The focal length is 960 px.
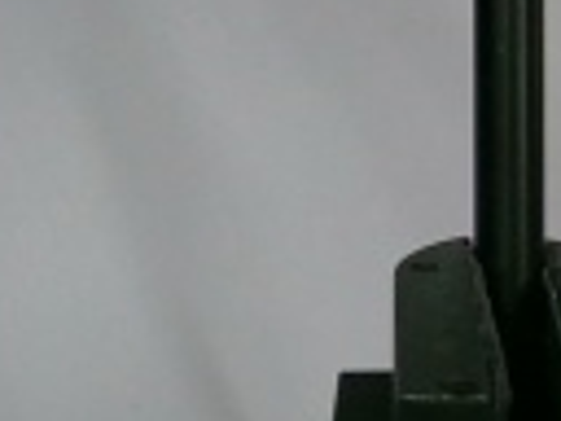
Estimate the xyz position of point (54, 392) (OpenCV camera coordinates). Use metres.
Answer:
(-0.040, 0.033, 0.178)

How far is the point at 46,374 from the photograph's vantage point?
0.180 metres

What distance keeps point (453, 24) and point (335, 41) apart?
32 mm

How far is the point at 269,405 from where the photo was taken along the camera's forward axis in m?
0.180

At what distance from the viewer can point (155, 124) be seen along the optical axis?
0.213 meters

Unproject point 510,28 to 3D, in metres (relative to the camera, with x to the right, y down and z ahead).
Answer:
(0.020, -0.016, 0.081)

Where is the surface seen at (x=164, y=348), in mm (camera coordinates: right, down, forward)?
(-21, 26, 184)

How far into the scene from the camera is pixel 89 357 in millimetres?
182

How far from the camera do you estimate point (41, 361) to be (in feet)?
0.594

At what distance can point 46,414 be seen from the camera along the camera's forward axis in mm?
175

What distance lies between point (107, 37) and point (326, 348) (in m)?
0.089

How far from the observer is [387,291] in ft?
0.642

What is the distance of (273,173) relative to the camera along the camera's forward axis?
20.9cm

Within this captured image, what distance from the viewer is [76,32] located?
8.83 inches

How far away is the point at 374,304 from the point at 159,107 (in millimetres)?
65
